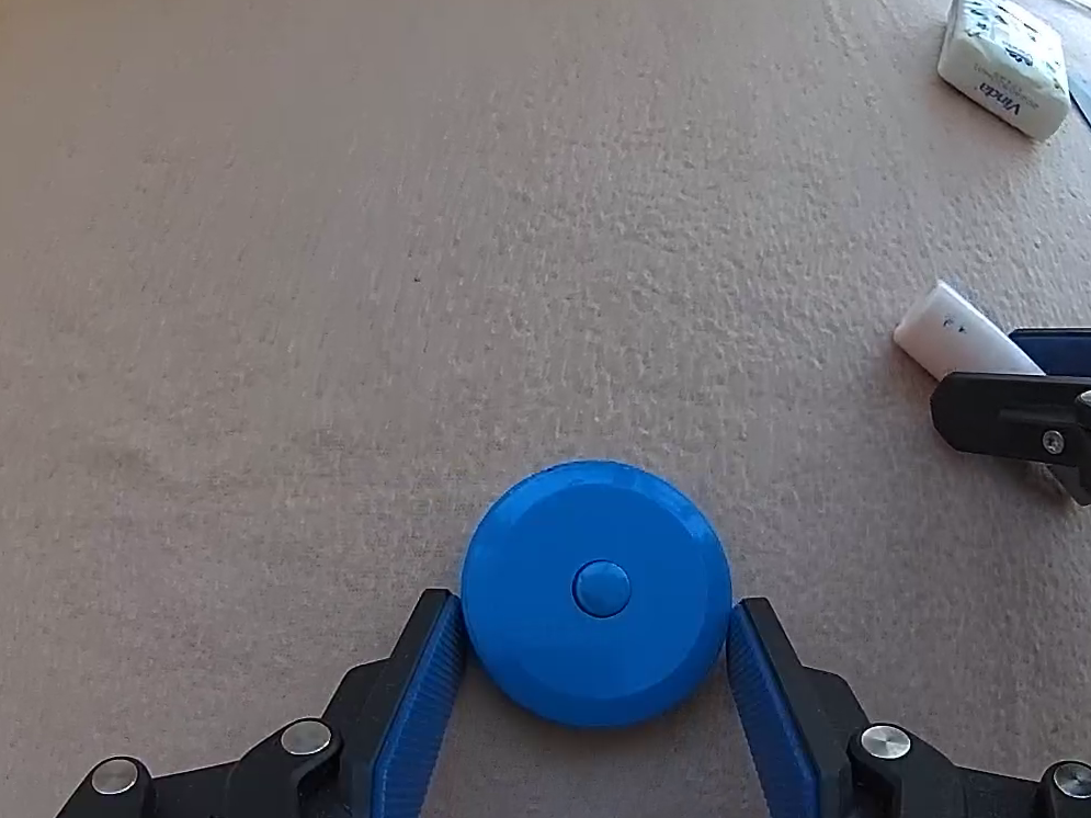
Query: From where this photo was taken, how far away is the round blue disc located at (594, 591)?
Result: Depth: 11.7cm.
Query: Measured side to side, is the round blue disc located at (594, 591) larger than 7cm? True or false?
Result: False.
